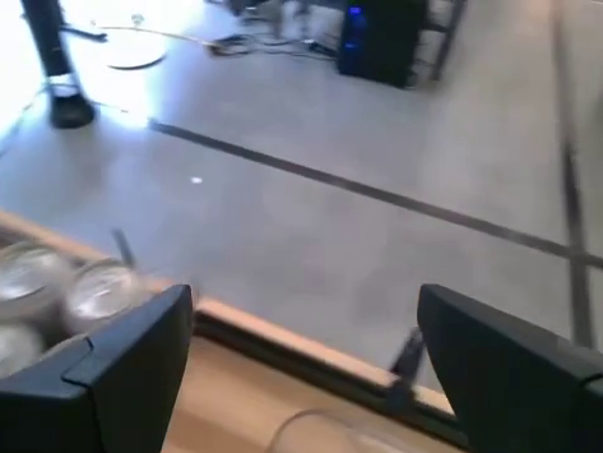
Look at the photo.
fingertip-to-silver cans located at 35,306 distance: 0.267 m
